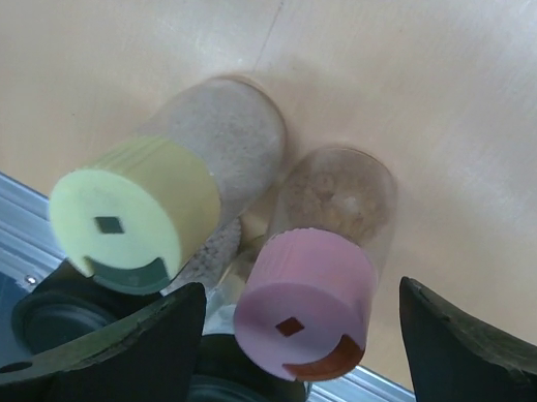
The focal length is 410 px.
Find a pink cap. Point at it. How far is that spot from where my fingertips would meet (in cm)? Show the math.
Where the fingertips would meet: at (301, 289), depth ≈ 14.9 cm
Pink cap: at (303, 311), depth ≈ 13.1 cm
Ahead = object depth − fingertip depth = 13.1 − 14.9 = -1.8 cm
Right of the fingertips ≈ 0.1 cm
Down from the fingertips ≈ 0.5 cm
Distance = √(ahead² + right² + down²) = √((-1.8)² + 0.1² + 0.5²) = 1.9 cm
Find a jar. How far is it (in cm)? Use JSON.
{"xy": [132, 213], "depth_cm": 12.4}
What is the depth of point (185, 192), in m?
0.132
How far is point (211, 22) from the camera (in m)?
0.192
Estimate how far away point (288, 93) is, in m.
0.202
